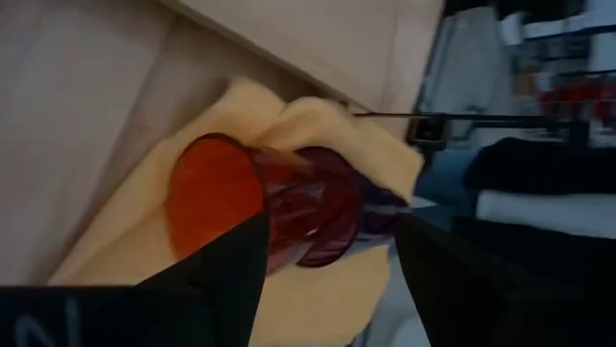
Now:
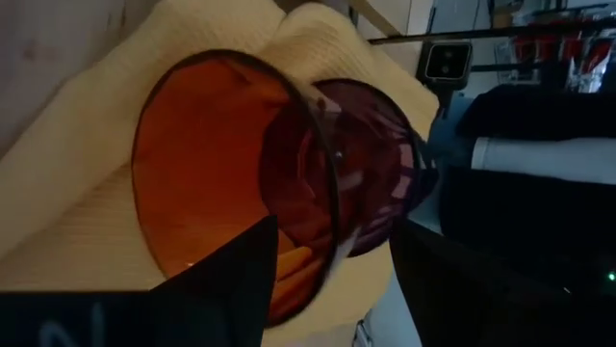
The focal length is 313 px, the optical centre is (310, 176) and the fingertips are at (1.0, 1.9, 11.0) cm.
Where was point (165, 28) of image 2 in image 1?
[208, 119]
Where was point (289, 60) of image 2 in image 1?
[283, 135]
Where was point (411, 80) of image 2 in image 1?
[397, 142]
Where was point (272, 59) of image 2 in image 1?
[271, 135]
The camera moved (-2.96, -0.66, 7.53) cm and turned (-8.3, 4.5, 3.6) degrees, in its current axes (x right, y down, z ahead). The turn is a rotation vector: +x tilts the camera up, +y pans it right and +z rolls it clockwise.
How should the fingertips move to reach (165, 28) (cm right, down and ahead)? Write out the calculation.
Same point in image 1: (208, 119)
Lens distortion: small
Corrected for the turn = (208, 119) rotated by (8.3, -4.5, -3.6) degrees = (170, 76)
Shift in y = 76 - 28 = 48 px
Pixels from centre = 76 - 176 = -100 px
Depth = (focal length × move down - pixels from centre × move ahead) / shift = (313 × (-0.66) - (-100) × 7.53) / 48 = (-206.58 - (-753)) / 48 = 546.42 / 48 = 11.4 cm
Right of the camera ≈ -5.4 cm
Down from the camera ≈ -5.5 cm
Offset = (right, down, depth) - fingertips = (-5.4, -5.5, 11.4) - (1.0, 1.9, 11.0) = (-6.4, -7.4, 0.4) cm
Between the fingers? no
